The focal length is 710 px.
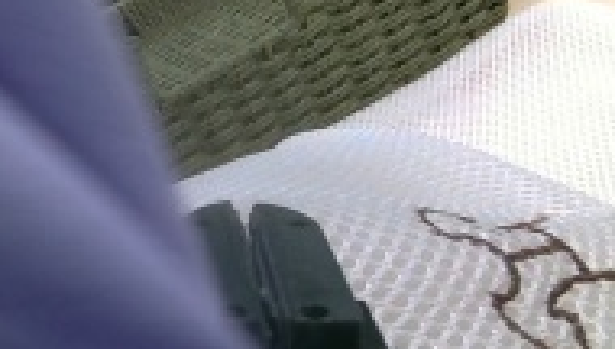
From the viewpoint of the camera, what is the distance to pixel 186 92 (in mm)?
327

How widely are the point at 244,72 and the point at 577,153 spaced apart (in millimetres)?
152

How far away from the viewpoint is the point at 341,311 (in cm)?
7.9

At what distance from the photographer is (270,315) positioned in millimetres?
81

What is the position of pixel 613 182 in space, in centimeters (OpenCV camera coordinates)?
(12.1, 0.4, 31.1)

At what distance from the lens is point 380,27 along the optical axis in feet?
1.251

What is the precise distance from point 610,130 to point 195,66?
0.606 ft

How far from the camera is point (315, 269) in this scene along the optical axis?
0.089 m

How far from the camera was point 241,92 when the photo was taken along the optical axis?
0.345 m

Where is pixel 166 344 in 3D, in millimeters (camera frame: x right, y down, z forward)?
(-14, 17, 67)

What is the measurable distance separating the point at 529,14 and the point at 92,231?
1.281 feet

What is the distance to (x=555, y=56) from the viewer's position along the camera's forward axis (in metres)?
0.387

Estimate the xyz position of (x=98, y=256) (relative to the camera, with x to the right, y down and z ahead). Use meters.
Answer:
(-0.020, 0.008, 0.065)

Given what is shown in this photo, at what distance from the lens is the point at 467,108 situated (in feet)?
1.234

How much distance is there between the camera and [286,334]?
3.01 inches
